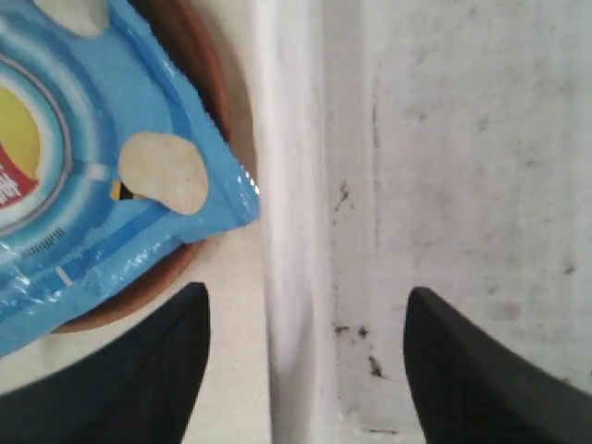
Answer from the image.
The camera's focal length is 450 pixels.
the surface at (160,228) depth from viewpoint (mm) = 139
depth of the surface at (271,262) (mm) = 175
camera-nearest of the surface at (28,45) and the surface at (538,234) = surface at (28,45)
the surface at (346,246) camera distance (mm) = 176
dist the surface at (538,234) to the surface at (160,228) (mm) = 133
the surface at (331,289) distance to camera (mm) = 179
